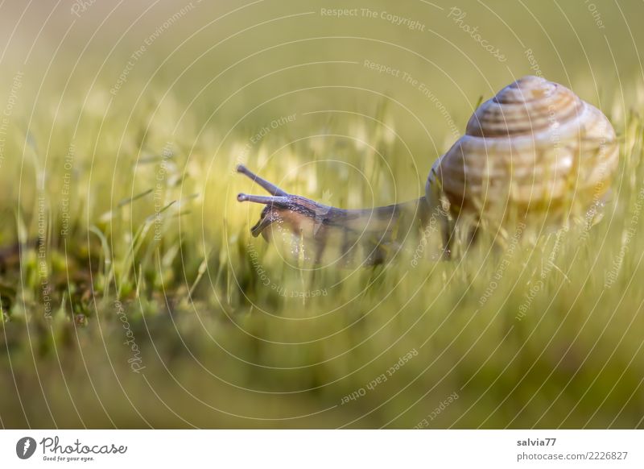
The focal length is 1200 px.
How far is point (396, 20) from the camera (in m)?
0.145
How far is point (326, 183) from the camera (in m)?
0.131
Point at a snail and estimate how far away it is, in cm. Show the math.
Location: (469, 182)
Endpoints: (253, 234), (614, 134)
Size in the image = √((614 - 253)² + (234 - 134)²) = 375 px
Real size ≈ 3.9 cm
Depth = focal length · real size / size in the image = 1200 · 3.9 / 375 = 12.5 cm
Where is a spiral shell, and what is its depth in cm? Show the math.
Location: (529, 153)
Endpoints: (429, 179), (614, 132)
Size in the image = √((614 - 429)² + (179 - 132)²) = 191 px
Real size ≈ 2.0 cm
Depth = focal length · real size / size in the image = 1200 · 2.0 / 191 = 12.6 cm
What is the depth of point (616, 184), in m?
0.127
